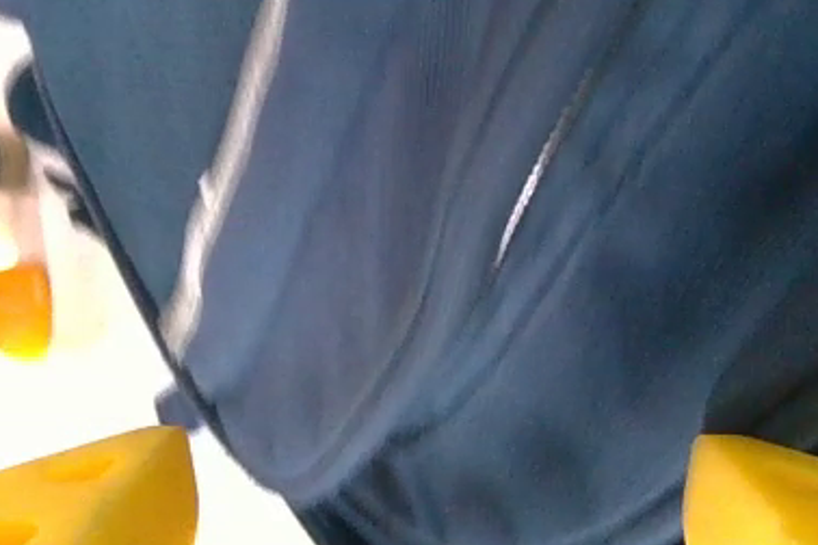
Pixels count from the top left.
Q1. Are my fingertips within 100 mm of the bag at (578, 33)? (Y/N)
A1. Y

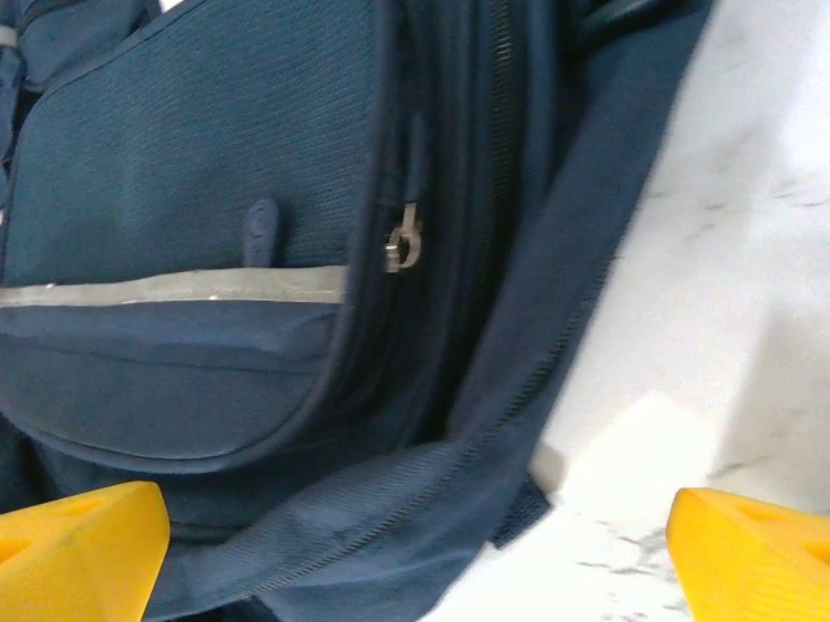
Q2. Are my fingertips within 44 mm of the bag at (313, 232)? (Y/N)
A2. N

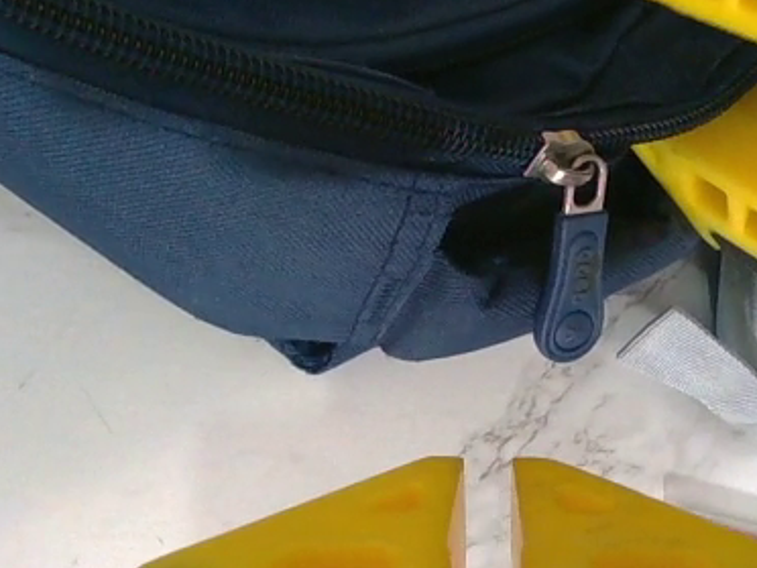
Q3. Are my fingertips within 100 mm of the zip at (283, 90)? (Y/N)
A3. Y

